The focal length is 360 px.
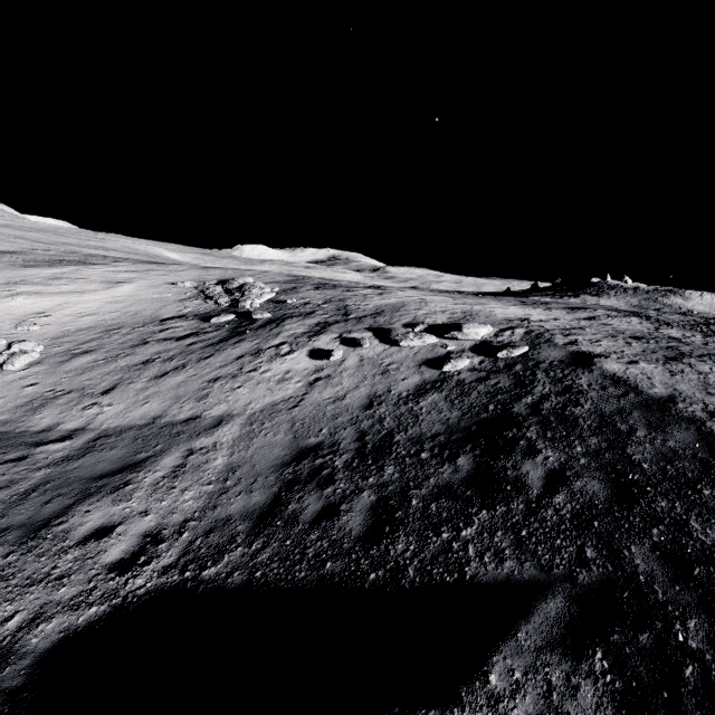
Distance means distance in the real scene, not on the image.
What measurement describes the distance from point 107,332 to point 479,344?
16.1m

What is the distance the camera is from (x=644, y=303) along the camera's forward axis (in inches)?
2191

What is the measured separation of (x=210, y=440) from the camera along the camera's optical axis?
362 inches

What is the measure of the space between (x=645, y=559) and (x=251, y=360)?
11410 millimetres

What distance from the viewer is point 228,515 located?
696 cm

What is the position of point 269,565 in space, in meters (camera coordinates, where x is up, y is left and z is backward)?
(-3.41, 1.44, -5.86)

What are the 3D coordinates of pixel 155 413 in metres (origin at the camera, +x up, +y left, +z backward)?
(-1.70, 6.07, -10.77)

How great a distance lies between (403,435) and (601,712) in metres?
5.40

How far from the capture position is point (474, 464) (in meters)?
7.32

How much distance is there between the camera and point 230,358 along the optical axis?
13.1 meters

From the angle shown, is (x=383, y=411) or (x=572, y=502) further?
(x=383, y=411)

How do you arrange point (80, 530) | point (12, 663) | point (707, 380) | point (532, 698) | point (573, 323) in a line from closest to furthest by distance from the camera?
point (532, 698) < point (12, 663) < point (80, 530) < point (707, 380) < point (573, 323)

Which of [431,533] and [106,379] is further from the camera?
[106,379]

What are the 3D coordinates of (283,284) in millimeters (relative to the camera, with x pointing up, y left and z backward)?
(4746, 4819, -23188)

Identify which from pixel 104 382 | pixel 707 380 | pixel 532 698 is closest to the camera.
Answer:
pixel 532 698

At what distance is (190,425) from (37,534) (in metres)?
3.94

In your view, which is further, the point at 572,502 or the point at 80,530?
the point at 80,530

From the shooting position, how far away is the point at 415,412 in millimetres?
9367

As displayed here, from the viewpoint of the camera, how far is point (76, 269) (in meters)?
24.5

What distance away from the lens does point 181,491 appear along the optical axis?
25.0 feet

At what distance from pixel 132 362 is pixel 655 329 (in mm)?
24238

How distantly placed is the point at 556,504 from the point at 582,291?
74064 mm

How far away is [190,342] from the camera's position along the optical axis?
1496 cm
